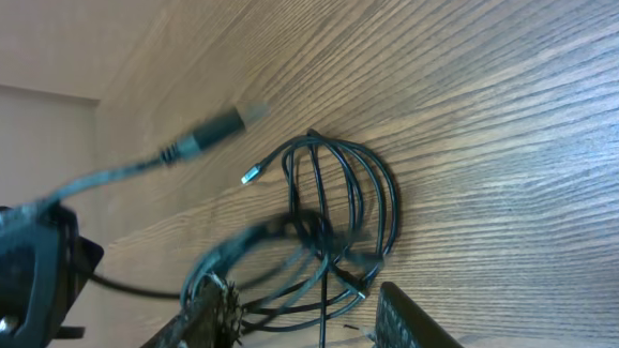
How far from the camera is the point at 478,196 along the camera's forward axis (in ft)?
0.75

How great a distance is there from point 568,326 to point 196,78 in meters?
0.51

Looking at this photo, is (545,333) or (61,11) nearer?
(545,333)

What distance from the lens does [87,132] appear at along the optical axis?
91.5 centimetres

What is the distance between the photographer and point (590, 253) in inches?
7.36

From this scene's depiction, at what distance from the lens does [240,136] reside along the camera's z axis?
43.2cm

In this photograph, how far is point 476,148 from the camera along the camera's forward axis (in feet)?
0.76

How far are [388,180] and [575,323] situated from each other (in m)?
0.14

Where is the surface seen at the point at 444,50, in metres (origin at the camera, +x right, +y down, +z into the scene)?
(0.097, -0.088, 0.247)

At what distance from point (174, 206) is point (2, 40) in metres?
0.47

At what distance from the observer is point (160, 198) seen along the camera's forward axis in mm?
611

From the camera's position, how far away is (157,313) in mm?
610

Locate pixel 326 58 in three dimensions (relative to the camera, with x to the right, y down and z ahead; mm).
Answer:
(16, -110, 330)

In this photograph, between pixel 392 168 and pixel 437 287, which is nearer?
pixel 437 287

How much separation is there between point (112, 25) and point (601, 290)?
0.79 m

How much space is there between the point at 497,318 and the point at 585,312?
0.05 m

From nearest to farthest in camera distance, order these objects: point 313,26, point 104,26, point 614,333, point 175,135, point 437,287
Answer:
1. point 614,333
2. point 437,287
3. point 313,26
4. point 175,135
5. point 104,26

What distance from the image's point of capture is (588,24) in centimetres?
18.9

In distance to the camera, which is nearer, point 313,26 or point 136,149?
point 313,26

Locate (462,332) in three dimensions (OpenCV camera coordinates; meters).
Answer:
(0.104, 0.108, 0.236)

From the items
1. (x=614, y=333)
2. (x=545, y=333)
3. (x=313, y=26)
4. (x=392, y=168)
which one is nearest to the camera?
(x=614, y=333)

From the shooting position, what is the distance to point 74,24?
2.068ft

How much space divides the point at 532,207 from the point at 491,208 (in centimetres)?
2.4
